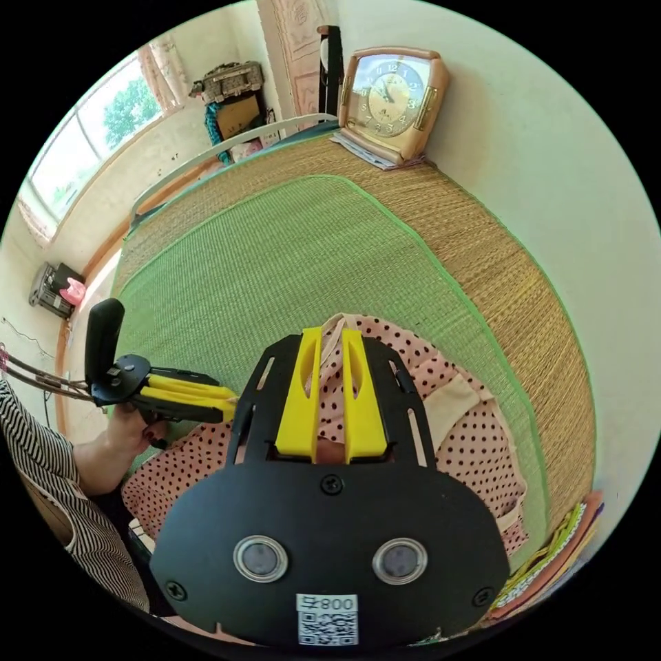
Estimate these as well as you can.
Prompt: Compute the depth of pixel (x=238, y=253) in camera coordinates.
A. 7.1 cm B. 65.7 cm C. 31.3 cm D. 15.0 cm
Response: C

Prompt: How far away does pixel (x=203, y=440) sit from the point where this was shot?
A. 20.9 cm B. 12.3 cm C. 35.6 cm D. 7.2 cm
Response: A

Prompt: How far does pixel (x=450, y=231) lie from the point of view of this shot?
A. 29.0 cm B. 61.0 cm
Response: A

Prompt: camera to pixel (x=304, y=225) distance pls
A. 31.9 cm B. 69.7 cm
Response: A

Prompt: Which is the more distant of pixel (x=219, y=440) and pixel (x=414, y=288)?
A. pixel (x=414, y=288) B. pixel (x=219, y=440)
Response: A

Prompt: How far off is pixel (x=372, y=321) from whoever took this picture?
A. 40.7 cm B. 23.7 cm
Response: B

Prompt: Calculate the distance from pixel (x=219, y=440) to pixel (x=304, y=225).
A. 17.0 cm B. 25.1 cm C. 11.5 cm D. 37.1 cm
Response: D

